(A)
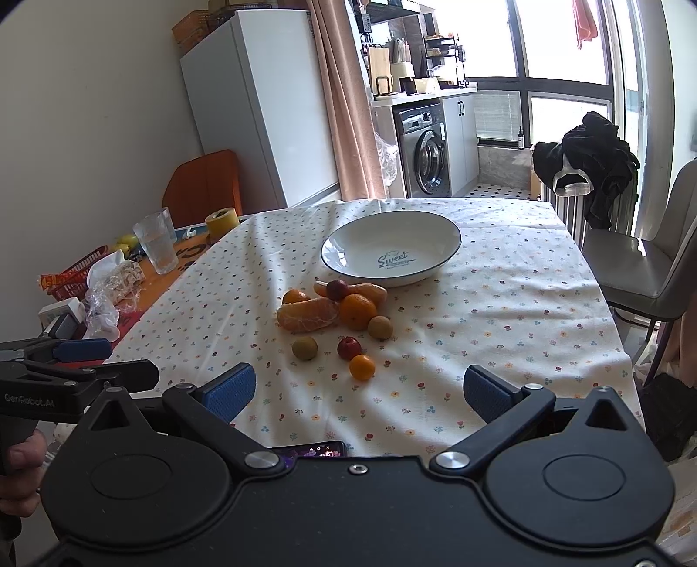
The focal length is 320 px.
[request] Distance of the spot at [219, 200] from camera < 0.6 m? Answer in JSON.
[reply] {"result": false}
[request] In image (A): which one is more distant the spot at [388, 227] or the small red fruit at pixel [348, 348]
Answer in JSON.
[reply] {"result": "spot at [388, 227]"}
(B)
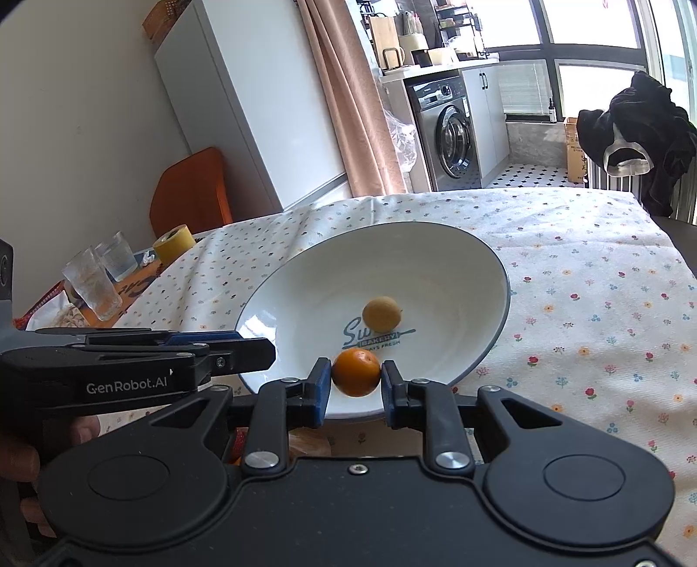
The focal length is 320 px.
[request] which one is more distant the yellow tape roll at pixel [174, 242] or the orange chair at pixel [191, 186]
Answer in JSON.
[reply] {"result": "orange chair"}
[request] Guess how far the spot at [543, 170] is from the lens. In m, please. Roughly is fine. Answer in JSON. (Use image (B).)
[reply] {"result_m": 2.11}
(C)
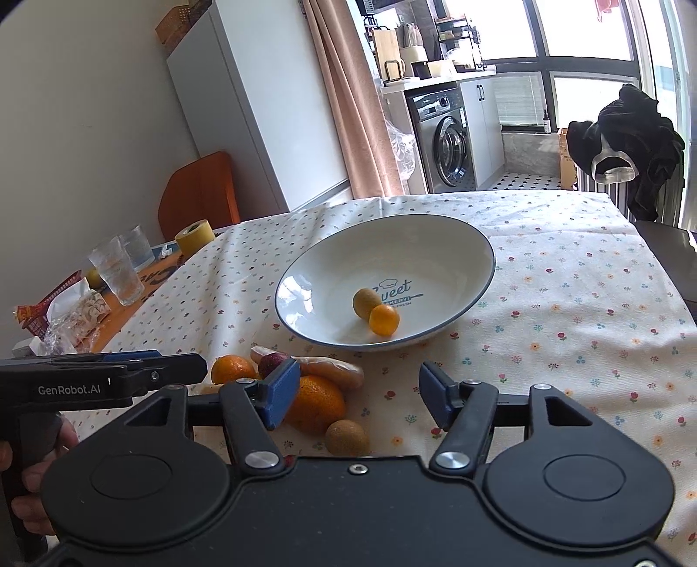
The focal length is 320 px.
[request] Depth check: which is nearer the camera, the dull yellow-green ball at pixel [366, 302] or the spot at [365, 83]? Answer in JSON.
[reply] {"result": "dull yellow-green ball at pixel [366, 302]"}
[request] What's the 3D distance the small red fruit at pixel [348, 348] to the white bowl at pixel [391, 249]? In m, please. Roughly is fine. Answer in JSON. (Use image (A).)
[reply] {"result_m": 0.22}
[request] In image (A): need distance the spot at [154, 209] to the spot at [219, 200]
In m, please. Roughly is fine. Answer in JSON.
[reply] {"result_m": 0.39}
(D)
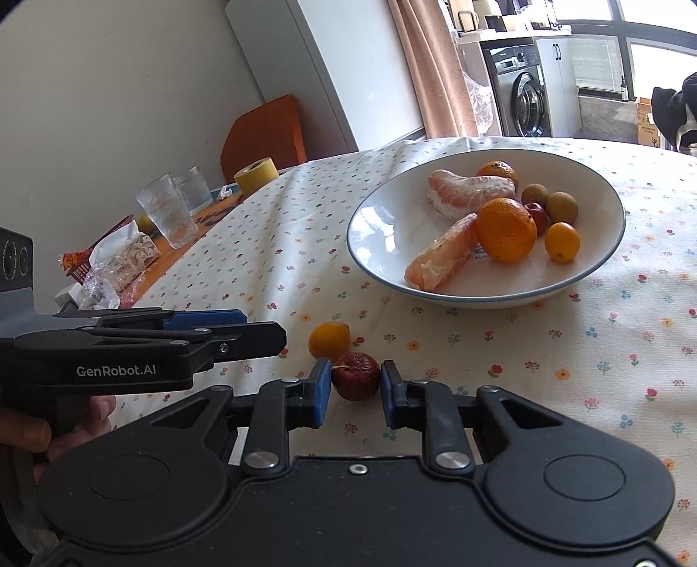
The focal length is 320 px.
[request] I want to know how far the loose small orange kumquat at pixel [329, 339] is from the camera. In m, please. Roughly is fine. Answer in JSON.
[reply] {"result_m": 0.19}
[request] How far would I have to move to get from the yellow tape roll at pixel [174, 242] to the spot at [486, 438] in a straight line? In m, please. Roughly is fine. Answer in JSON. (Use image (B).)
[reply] {"result_m": 0.60}
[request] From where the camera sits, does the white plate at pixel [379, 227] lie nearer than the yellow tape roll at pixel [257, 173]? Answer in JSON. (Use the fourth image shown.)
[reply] {"result": true}
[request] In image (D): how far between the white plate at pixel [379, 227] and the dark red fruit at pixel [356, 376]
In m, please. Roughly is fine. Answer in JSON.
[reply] {"result_m": 0.16}
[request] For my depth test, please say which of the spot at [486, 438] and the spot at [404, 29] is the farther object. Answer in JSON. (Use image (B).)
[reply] {"result": "spot at [404, 29]"}
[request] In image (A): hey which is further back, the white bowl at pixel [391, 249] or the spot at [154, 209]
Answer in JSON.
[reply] {"result": "spot at [154, 209]"}
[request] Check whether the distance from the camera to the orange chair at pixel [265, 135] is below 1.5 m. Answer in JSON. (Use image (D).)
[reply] {"result": true}
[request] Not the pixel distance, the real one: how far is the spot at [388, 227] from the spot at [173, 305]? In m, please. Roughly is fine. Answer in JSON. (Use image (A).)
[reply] {"result_m": 0.40}
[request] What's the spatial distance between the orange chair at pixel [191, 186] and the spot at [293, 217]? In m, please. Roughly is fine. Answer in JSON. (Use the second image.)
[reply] {"result_m": 0.82}
